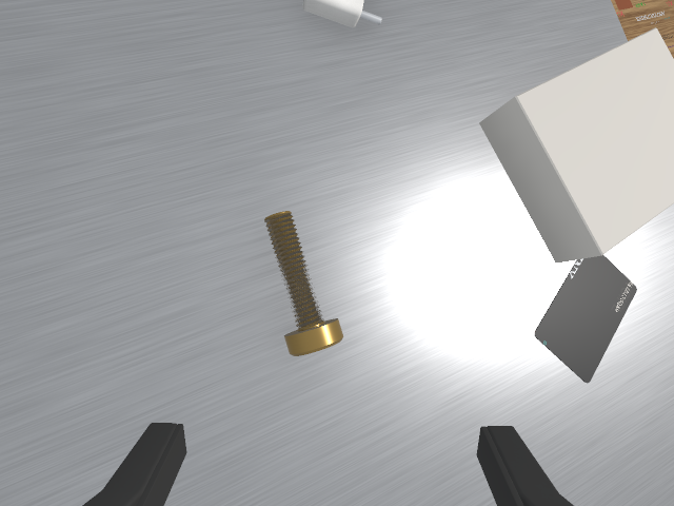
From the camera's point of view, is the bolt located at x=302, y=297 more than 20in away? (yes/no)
No
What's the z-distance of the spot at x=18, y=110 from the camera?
8.6in
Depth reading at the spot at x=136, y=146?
9.1in
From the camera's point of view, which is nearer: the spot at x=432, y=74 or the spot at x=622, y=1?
The spot at x=432, y=74
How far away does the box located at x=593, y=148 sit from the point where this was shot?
10.7in
